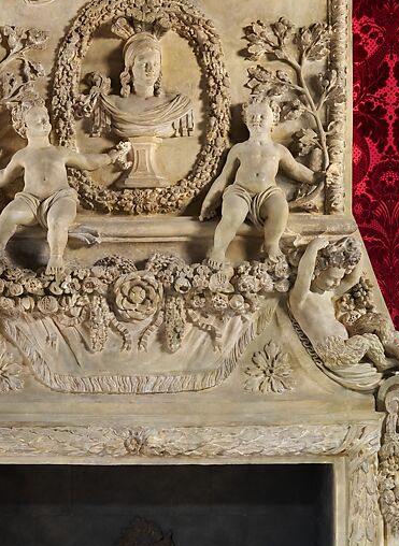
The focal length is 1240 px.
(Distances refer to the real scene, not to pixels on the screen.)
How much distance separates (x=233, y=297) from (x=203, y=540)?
106cm

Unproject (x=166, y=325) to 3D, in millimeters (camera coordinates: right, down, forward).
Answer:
(-123, 192, 4554)

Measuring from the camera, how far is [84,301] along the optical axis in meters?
4.54

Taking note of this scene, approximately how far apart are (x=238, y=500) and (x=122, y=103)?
1.63 metres

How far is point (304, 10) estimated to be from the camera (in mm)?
4793

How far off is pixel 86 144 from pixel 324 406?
1.33 metres

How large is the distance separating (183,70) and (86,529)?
184 centimetres

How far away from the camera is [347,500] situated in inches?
179

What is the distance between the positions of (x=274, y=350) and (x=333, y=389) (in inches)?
10.2

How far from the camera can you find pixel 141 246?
4.71 meters

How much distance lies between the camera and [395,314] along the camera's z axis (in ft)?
16.5

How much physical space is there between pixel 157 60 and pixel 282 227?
0.78 meters

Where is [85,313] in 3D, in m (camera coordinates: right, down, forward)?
(-0.42, 0.15, 4.55)

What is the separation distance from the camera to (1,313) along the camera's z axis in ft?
15.0

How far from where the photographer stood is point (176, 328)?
14.9 ft

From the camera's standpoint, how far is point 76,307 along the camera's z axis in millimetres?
4533

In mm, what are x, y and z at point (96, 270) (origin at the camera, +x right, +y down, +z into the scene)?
(-378, -9, 4545)

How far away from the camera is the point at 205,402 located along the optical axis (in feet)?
14.9
